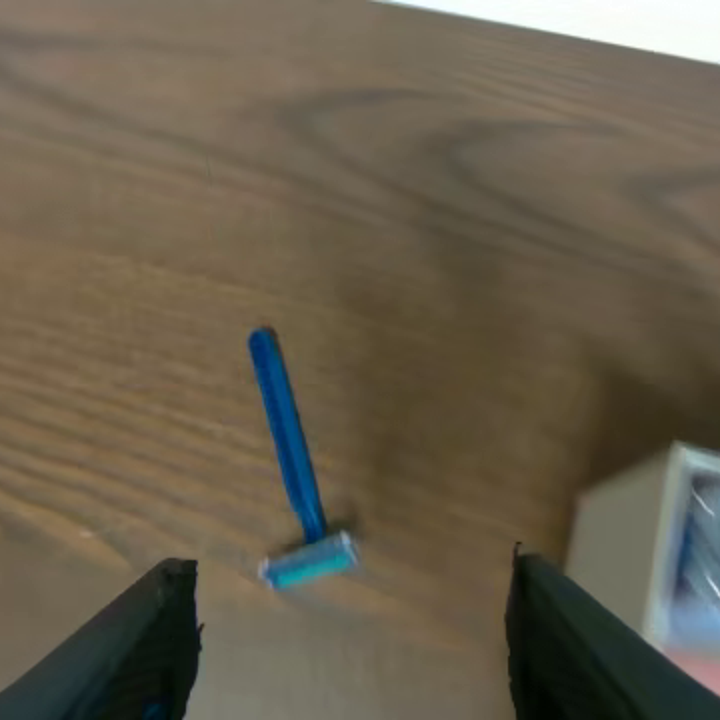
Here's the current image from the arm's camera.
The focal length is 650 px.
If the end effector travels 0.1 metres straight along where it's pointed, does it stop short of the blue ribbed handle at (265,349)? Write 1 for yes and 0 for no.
1
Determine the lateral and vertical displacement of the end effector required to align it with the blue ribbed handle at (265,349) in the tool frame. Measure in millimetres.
35 millimetres to the left / 59 millimetres down
